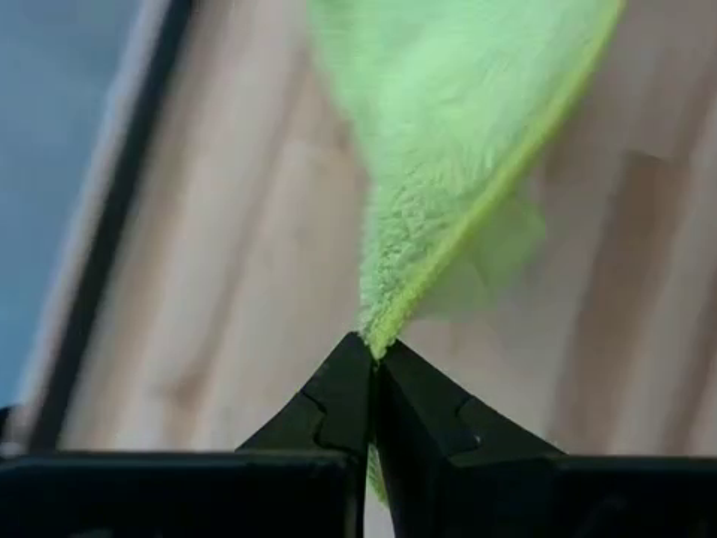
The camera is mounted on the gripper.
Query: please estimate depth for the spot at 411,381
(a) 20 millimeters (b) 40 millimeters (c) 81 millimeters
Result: c
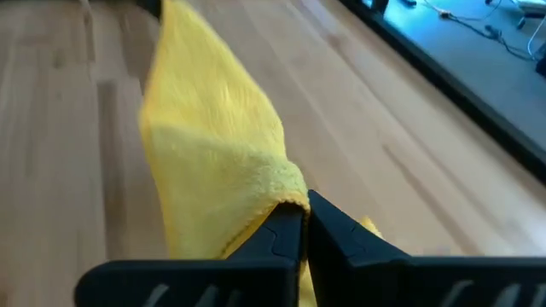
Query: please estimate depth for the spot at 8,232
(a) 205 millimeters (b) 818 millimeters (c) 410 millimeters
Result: a
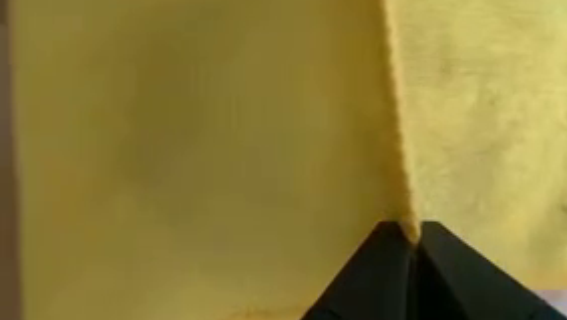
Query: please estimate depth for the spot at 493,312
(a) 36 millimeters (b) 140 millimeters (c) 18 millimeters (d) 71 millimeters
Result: d
